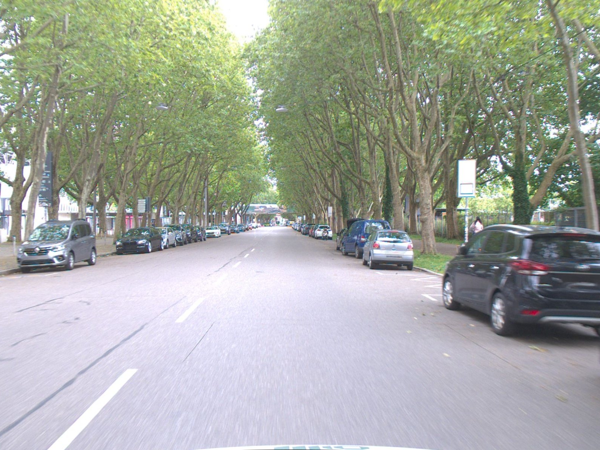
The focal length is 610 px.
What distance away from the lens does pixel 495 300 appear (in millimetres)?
9381

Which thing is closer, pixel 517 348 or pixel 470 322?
pixel 517 348

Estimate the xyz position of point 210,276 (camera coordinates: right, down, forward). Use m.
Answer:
(-2.71, 1.47, 18.19)

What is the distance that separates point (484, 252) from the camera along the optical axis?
34.1 feet

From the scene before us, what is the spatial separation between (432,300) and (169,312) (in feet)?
19.1

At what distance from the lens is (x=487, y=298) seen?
9927 millimetres

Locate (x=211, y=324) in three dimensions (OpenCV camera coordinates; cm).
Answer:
(-136, 146, 930)

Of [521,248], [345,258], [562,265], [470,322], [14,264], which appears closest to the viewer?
[562,265]

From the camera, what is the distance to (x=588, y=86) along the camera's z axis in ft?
125

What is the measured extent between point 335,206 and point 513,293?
70.0 metres

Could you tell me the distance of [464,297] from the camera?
433 inches

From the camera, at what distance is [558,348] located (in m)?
8.10

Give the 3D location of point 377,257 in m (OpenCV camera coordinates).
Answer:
(2.86, 1.15, 22.48)

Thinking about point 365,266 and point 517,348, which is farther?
point 365,266

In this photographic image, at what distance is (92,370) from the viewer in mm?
6254

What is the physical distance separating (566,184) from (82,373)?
35.5 metres

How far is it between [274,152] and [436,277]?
194ft

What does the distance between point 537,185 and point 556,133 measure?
371 inches

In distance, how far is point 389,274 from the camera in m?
20.2

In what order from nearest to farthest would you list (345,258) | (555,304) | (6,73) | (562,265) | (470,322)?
(562,265) → (555,304) → (470,322) → (6,73) → (345,258)

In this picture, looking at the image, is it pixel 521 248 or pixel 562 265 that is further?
pixel 521 248

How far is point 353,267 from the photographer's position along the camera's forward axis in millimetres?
23119

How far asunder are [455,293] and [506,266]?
9.61 ft
